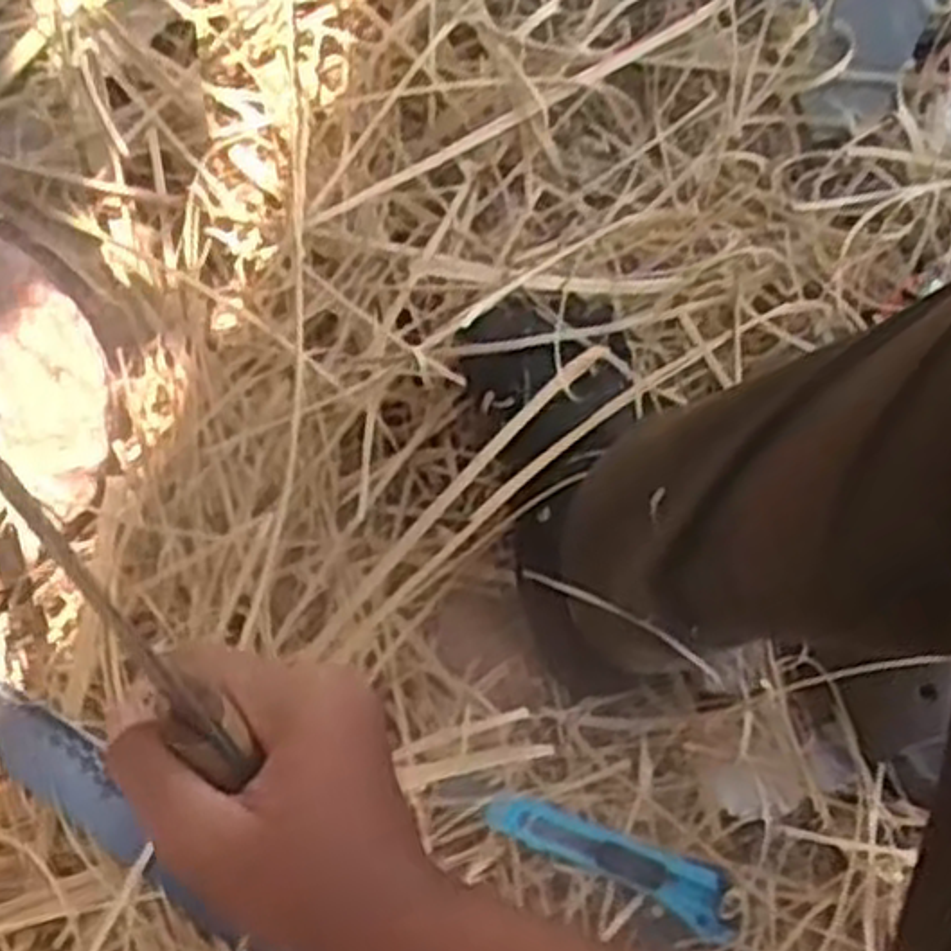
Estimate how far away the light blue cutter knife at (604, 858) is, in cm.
69.5
